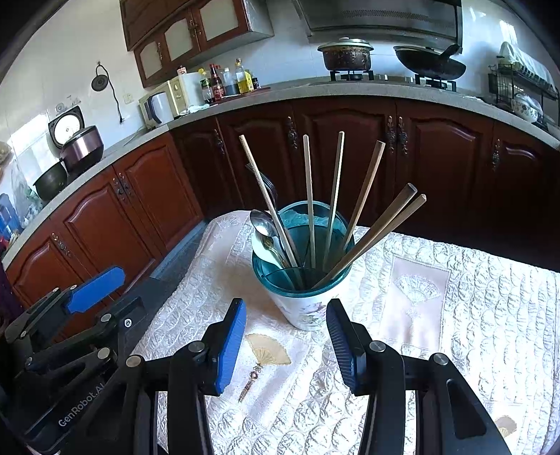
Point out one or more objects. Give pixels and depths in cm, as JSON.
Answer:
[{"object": "quilted white cloth", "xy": [459, 317], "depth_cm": 22.5}, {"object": "white utensil holder", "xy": [304, 278], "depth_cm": 27.7}]

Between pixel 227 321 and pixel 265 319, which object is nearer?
pixel 227 321

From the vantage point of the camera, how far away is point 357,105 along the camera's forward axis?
676 millimetres

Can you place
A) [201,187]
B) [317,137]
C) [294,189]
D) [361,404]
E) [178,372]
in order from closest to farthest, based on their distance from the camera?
[178,372], [361,404], [317,137], [294,189], [201,187]

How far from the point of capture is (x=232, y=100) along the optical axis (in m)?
0.852

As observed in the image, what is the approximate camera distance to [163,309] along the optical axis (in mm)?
359

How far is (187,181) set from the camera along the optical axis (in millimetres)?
1315

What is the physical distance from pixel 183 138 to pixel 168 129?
0.436ft

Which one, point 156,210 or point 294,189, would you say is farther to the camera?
point 156,210

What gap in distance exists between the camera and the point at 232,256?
40.3 cm

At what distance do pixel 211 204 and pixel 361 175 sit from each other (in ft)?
3.121

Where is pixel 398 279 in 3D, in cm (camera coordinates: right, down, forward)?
(18.4, 7.7, 29.9)

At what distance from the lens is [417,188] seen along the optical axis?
0.752 metres

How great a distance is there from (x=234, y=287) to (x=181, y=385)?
1.045ft

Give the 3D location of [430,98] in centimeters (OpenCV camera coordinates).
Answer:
(49.5, -45.3, 51.2)

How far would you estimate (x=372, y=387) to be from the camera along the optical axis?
56mm

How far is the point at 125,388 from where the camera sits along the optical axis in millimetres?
48

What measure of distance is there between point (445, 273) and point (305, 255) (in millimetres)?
226
